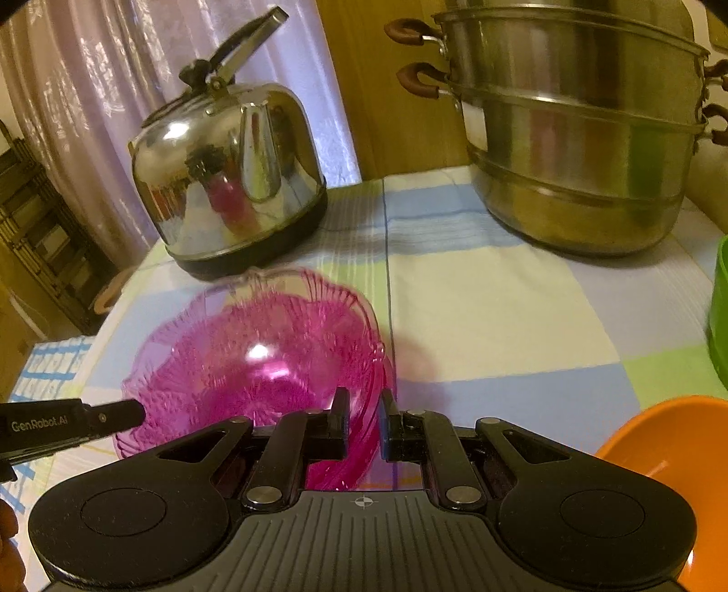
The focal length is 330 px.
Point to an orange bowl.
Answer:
(673,455)

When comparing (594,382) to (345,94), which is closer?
(594,382)

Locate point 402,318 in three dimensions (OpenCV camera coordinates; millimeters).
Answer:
(31, 3, 270)

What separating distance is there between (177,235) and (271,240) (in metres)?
0.112

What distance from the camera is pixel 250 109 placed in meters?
0.205

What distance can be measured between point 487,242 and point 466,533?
306 millimetres

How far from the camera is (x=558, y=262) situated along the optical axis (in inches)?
10.76

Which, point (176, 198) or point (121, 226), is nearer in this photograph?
point (176, 198)

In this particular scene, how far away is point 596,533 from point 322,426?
2.99 inches

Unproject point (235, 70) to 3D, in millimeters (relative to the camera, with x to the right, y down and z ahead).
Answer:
(-123, -234, 247)

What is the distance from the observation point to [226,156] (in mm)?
278

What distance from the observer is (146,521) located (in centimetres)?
4.2

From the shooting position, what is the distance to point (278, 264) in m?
0.362

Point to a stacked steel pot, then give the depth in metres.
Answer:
(582,136), 0.186 metres

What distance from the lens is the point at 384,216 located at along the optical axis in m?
0.388

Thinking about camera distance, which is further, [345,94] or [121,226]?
[121,226]

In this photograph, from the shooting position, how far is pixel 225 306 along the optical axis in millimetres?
223

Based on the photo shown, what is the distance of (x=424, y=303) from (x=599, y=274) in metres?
0.167

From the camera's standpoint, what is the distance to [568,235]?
0.250m
